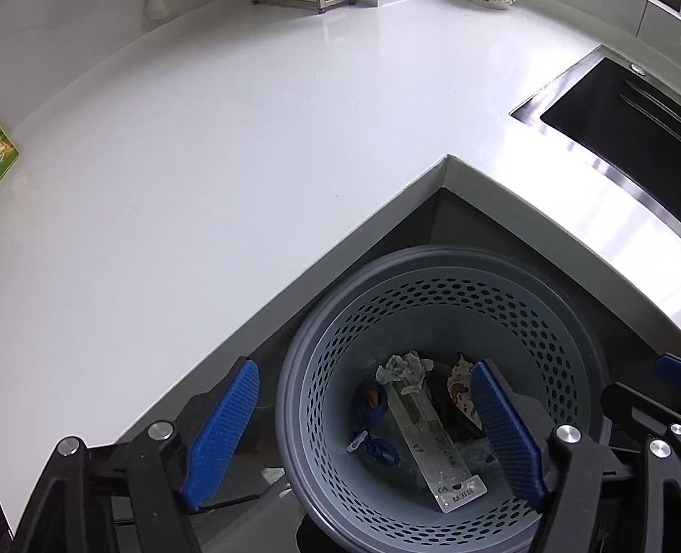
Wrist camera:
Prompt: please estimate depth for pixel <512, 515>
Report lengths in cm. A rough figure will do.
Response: About 22 centimeters.

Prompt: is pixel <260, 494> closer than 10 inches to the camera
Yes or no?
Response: No.

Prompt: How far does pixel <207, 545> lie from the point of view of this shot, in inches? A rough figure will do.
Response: About 29 inches.

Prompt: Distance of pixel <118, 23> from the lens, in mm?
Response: About 389 millimeters.

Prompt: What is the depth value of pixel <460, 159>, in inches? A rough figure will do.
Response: About 10 inches.

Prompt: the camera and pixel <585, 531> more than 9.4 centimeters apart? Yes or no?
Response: No.

